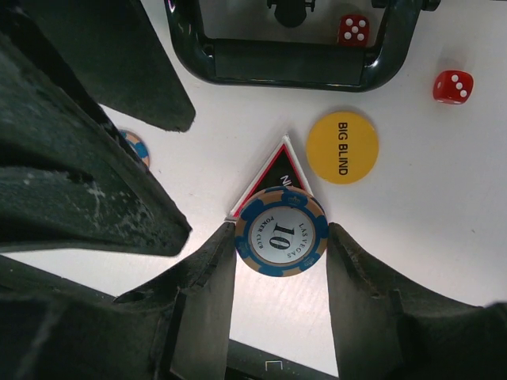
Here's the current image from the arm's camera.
Question: Width of the yellow Big Blind button please. A rough figure will do.
Answer: Approximately 47 mm

Question: Which is farther out, the red die near 452,89 or the chip near 282,223?
Answer: The red die

Question: Work out how far the triangular marker near 280,173 is from the chip near 282,223. A rough figure will do.
Answer: Approximately 87 mm

